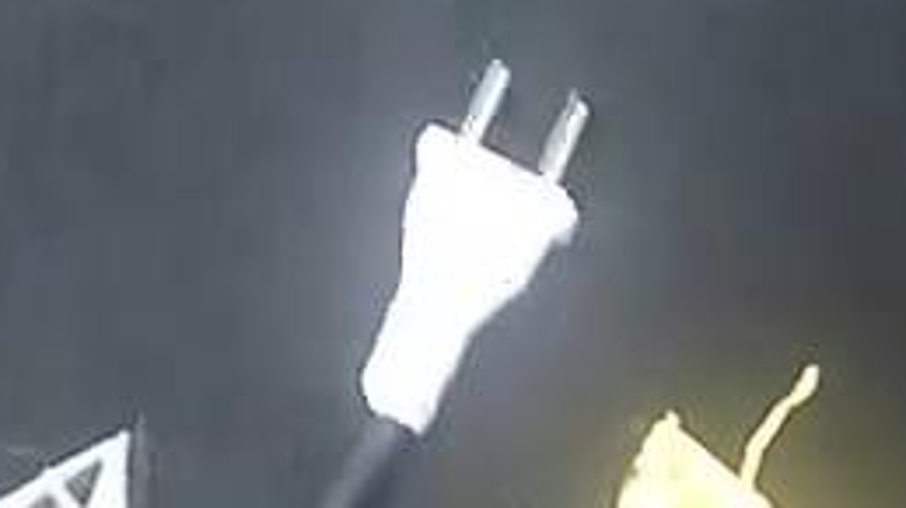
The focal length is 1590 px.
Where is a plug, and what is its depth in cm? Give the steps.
Location: (487, 215)
Opposite edges: (402, 234), (535, 266)
Span in pixels = √((535 − 402)² + (266 − 234)²) = 137 px
Actual span ≈ 2.0 cm
Depth = focal length × actual span ÷ span in pixels = 1590 × 2.0 ÷ 137 = 23.2 cm
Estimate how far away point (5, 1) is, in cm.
25.8
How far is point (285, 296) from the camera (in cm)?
23.8
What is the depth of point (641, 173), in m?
0.236
